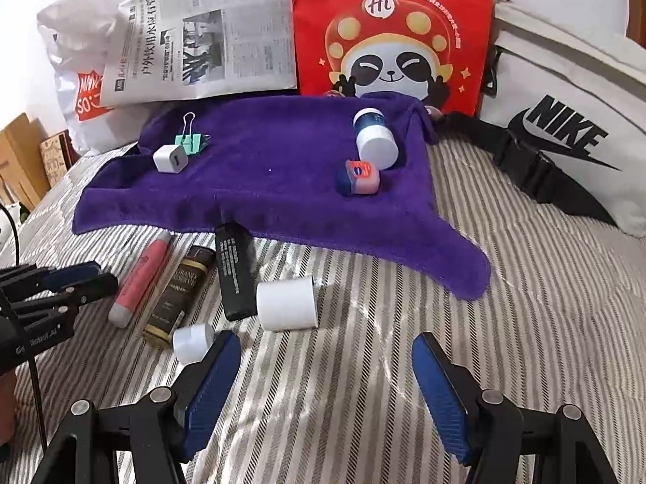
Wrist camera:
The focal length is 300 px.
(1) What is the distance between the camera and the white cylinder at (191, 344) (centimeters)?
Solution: Roughly 14.5 cm
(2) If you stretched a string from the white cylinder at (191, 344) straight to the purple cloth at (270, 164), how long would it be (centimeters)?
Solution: Roughly 19.6 cm
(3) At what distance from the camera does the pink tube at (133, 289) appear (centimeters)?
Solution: Roughly 18.3 cm
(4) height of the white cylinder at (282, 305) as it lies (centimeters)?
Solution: Roughly 2.7 cm
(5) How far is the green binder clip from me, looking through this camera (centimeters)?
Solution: Roughly 30.8 cm
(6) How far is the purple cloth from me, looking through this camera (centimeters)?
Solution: Roughly 28.2 cm
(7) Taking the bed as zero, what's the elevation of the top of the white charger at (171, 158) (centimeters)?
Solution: Roughly 3.3 cm
